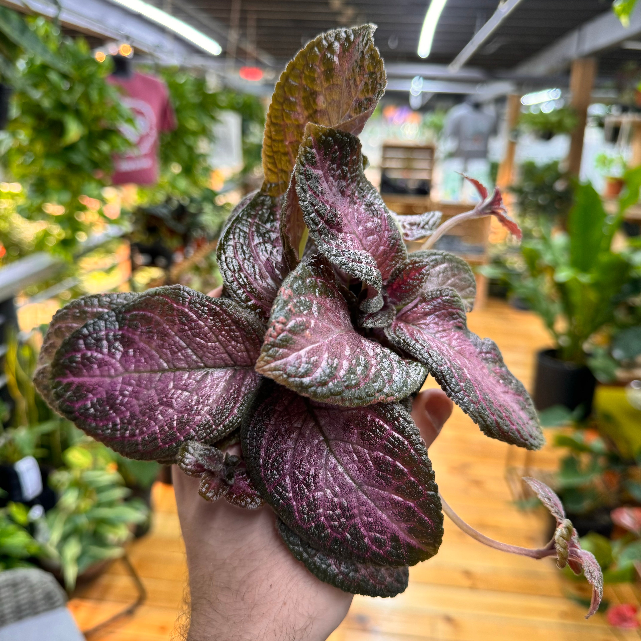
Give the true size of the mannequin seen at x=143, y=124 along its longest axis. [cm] 59.3
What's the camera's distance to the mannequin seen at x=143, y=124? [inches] 144.7
